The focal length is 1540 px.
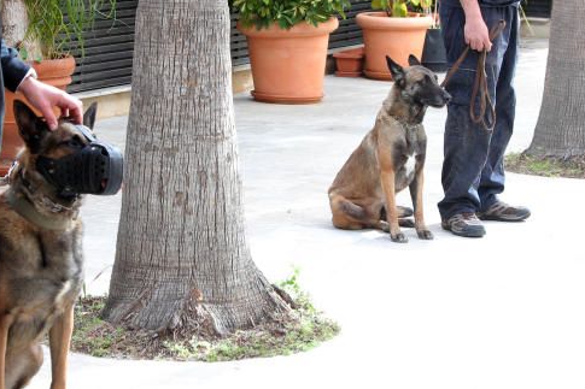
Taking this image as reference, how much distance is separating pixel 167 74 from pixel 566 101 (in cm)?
467

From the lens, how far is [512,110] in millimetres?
8388

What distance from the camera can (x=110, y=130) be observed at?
1154 cm

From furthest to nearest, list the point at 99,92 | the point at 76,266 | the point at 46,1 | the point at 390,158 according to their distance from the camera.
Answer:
the point at 99,92 > the point at 46,1 > the point at 390,158 > the point at 76,266

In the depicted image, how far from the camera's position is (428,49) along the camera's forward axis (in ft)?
46.7

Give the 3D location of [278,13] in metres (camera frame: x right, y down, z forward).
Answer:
(-0.12, -1.47, 12.46)

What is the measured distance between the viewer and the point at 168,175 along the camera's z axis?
6034mm

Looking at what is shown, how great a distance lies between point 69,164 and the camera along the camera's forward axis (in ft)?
15.1

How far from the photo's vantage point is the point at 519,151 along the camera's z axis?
35.0 ft

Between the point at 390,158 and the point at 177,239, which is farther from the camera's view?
the point at 390,158

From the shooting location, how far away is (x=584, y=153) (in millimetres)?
10015

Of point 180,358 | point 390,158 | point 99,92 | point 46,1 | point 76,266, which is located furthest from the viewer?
point 99,92

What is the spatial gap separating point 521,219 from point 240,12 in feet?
15.7

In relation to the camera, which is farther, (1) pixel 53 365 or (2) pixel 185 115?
(2) pixel 185 115

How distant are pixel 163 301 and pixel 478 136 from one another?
8.77ft

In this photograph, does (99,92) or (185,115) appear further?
(99,92)

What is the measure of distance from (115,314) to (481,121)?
276 cm

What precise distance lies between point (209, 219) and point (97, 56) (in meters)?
6.17

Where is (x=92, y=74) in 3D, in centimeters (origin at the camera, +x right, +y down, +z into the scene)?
(-156, -94, 1196)

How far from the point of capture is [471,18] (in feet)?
25.8

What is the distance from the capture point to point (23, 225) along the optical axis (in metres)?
4.78

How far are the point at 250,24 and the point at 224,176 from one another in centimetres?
670

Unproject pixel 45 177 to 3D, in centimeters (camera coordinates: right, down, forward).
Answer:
(-75, -5, 469)
